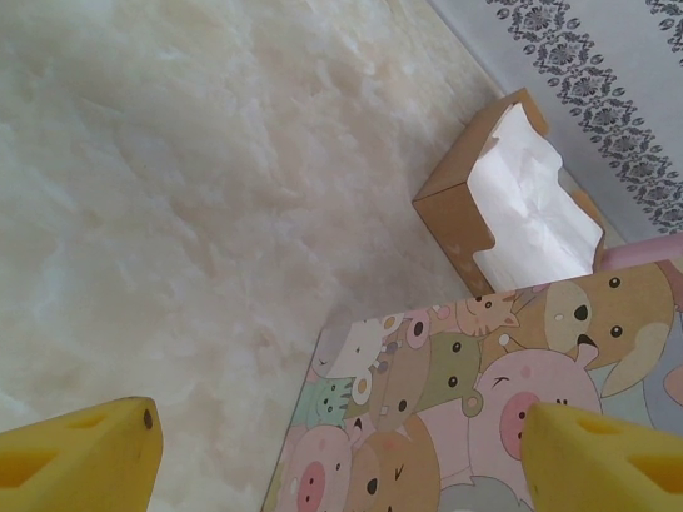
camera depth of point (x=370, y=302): 382 millimetres.
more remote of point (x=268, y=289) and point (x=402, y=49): Point (x=402, y=49).
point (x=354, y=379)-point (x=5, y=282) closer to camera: Point (x=5, y=282).
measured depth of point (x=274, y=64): 372 millimetres.
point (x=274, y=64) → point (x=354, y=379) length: 241 millimetres.
